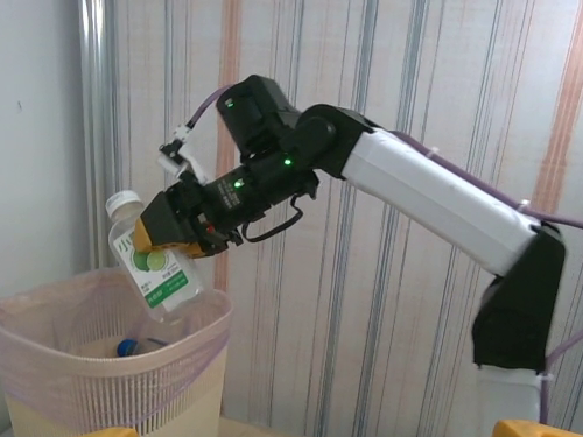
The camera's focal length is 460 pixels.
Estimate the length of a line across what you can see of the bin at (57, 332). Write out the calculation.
Physical size ≈ 24.3 cm
Edge pixels: (6, 399), (217, 424)
Size in the image = sqrt((217 - 6)^2 + (424 - 399)^2) = 212 px
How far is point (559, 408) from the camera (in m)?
0.749
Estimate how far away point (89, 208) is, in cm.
88.2
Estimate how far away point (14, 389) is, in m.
0.488
